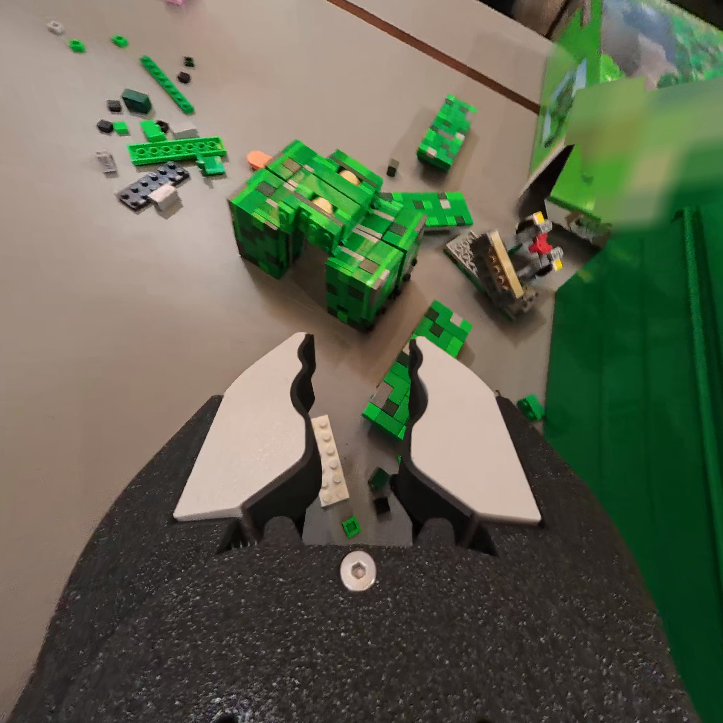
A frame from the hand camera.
- Given the spot at pixel (125, 499) and the big green blocky build at (324, 227), return the one farther from the camera.
- the big green blocky build at (324, 227)
- What's the range from the camera to the green sheet at (633, 391)?
- 0.150 meters
- Depth of the green mottled panel at (442, 332) from the viewer?
- 0.204 meters
- Give me the range from the camera to the pale grey studded plate at (330, 461).
- 0.174 meters
- what is distance of the spot at pixel (536, 65) to the camera
- 0.385 meters
- What's the camera's distance to the spot at pixel (358, 26)?
- 0.332 meters
- Estimate the camera's range to the spot at pixel (0, 505).
- 0.141 meters
